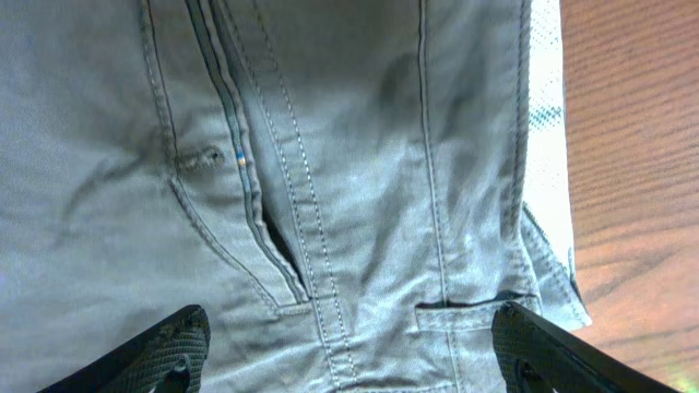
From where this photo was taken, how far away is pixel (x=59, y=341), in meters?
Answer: approximately 0.191 meters
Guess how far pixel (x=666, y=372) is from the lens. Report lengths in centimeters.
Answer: approximately 23.2 centimeters
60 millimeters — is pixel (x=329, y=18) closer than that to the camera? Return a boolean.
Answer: false
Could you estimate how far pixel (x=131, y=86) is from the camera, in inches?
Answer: approximately 5.8 inches
